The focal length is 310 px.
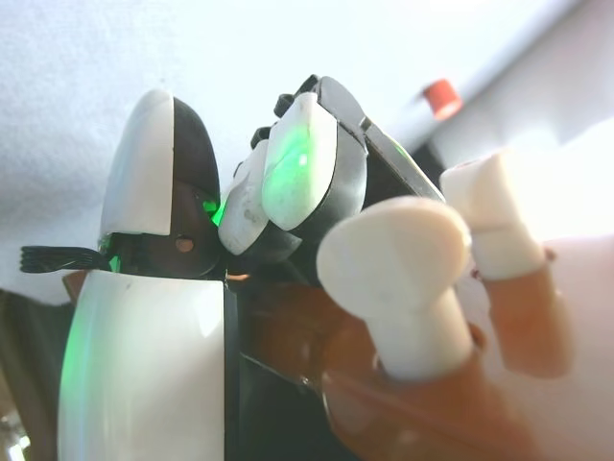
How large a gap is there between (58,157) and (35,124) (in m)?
0.036

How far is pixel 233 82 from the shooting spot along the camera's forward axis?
0.726 ft

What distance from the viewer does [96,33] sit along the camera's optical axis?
0.503 feet

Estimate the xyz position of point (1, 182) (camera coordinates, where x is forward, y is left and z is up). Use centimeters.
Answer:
(21.4, 22.9, 4.4)

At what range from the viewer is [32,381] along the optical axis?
2.255 ft

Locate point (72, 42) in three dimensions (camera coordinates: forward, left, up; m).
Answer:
(0.153, 0.127, 0.101)

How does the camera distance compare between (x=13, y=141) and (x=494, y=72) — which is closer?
(x=13, y=141)

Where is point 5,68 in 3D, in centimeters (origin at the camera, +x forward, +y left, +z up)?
(14.9, 15.9, 8.7)

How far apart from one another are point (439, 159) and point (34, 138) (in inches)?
19.39

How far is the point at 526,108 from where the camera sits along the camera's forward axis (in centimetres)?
38.3

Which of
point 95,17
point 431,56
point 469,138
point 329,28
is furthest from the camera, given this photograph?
point 469,138

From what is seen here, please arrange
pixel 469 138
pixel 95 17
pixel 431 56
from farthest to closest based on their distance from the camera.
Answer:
pixel 469 138 → pixel 431 56 → pixel 95 17

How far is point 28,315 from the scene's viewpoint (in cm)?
69.7

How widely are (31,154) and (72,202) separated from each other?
0.243ft

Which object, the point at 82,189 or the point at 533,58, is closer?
the point at 82,189

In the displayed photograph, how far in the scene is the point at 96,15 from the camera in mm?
146

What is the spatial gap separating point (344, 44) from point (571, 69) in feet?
0.900

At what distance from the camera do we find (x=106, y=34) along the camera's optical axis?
156 millimetres

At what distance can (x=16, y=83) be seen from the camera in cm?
15.8

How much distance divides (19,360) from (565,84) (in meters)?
1.102

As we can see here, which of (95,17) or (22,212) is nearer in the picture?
(95,17)

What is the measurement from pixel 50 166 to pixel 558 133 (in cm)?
49.7

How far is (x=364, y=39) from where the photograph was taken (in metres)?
0.238
